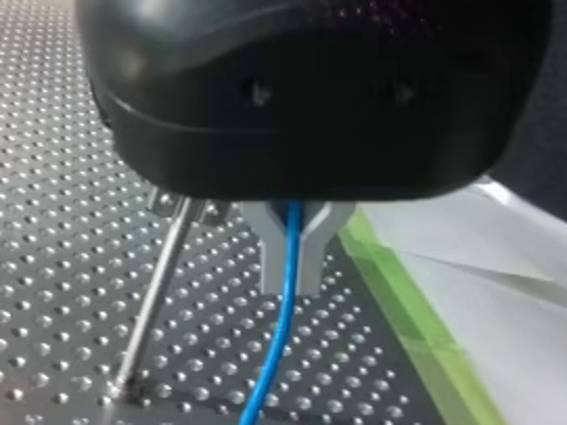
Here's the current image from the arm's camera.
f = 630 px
The depth of the post at x=147, y=310 is 278 mm.
From the camera's viewpoint, the farther of the spot at pixel x=551, y=237 and the spot at pixel x=285, y=392 is the spot at pixel x=551, y=237.
The 3D distance between the post at x=147, y=310 and the spot at pixel x=53, y=103 comes to 320 mm.
The distance between the lens and the spot at pixel x=53, y=103 is 535 mm.
The depth of the spot at pixel x=515, y=289 is 588 mm.
The spot at pixel x=59, y=45 sits 653 mm from the camera.
